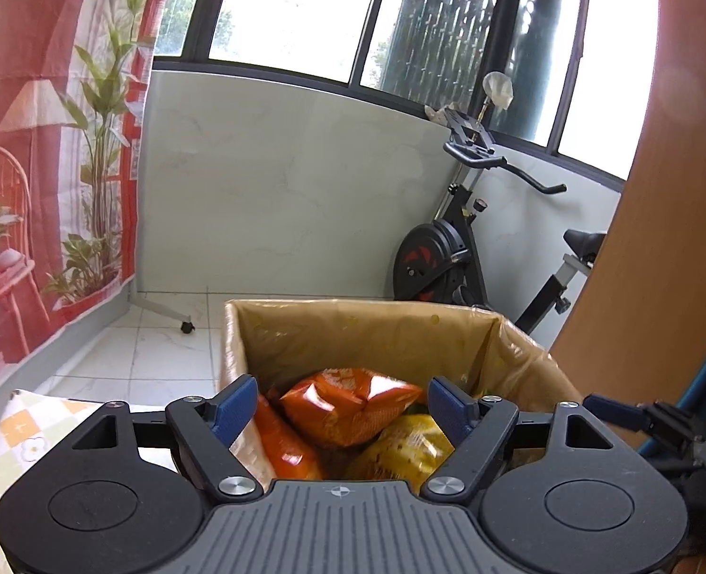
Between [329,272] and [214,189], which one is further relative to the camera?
[329,272]

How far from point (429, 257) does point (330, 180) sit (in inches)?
20.58

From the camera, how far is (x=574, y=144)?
1.157 meters

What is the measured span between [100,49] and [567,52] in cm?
178.9

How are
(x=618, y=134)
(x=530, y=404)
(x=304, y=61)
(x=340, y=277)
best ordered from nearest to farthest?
(x=530, y=404)
(x=618, y=134)
(x=304, y=61)
(x=340, y=277)

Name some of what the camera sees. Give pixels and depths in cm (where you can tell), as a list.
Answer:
- orange snack bag [348, 403]
- red printed backdrop [40, 166]
- exercise bike [448, 257]: 130.5 cm
- yellow bag [405, 446]
- checked cloth [20, 442]
- brown panel [655, 261]

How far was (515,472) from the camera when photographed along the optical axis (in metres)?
0.060

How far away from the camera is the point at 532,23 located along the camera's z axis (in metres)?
1.291

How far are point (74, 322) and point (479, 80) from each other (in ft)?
6.752

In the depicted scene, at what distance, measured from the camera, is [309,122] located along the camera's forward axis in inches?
50.84

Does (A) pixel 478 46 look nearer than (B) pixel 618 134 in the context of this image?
No

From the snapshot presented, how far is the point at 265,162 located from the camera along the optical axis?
1.295 m

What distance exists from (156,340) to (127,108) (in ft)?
2.582

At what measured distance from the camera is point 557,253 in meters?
1.085

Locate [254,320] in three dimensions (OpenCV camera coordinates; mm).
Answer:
(-76, 26, 266)

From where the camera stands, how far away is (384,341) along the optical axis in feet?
1.006

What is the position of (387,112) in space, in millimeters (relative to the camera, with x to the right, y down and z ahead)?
(151, -753, 1398)

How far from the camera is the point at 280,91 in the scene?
3.894 ft
